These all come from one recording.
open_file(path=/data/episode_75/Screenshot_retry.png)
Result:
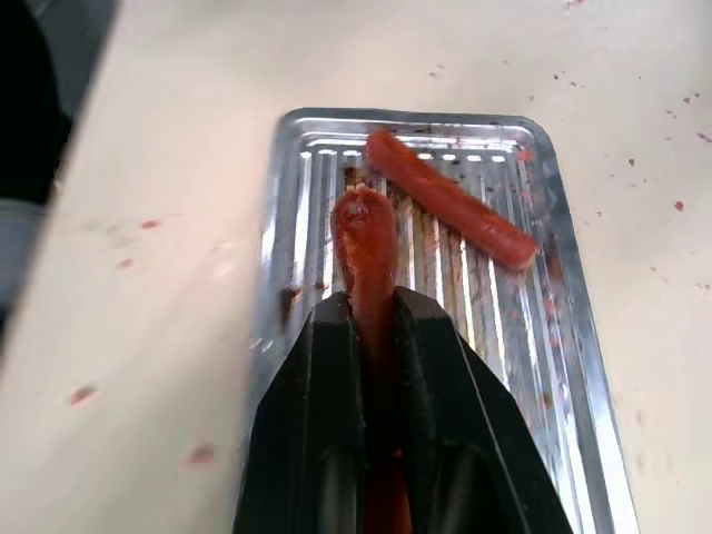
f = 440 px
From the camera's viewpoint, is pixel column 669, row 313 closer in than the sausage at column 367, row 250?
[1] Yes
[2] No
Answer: 2
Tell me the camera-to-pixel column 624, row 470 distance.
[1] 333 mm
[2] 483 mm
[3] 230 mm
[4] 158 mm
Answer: 4
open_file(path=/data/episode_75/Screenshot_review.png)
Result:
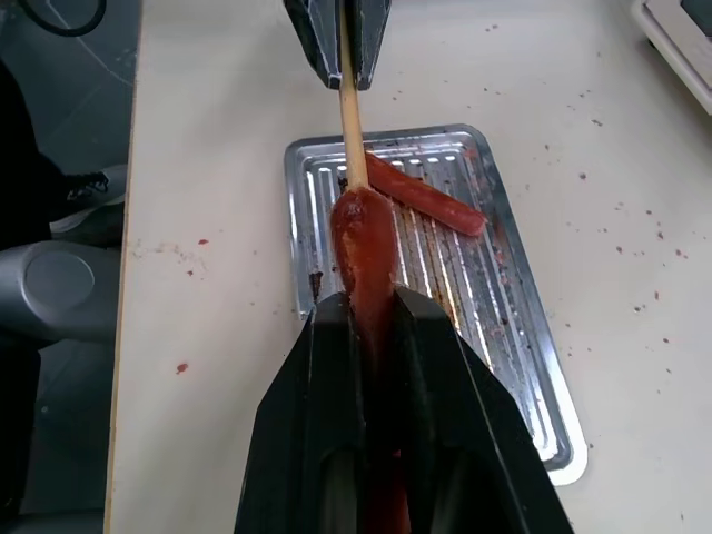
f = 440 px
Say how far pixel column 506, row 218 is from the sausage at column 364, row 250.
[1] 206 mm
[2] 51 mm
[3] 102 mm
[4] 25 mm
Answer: 1
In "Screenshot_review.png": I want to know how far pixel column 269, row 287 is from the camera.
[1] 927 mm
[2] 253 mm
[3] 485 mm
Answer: 2
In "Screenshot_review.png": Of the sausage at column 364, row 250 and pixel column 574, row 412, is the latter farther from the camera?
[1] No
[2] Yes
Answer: 2
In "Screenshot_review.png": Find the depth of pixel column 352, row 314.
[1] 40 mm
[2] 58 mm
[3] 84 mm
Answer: 3
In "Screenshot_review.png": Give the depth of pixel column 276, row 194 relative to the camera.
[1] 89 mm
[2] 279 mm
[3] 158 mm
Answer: 2
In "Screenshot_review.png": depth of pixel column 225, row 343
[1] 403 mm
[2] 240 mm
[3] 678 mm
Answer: 2
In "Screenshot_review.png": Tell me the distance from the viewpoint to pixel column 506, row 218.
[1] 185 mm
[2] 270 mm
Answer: 2
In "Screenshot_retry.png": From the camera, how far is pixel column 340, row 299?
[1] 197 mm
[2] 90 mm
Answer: 2
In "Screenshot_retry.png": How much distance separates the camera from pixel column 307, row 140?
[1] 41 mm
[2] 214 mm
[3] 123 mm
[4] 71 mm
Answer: 2
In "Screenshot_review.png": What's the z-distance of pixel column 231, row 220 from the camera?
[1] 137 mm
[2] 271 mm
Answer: 2
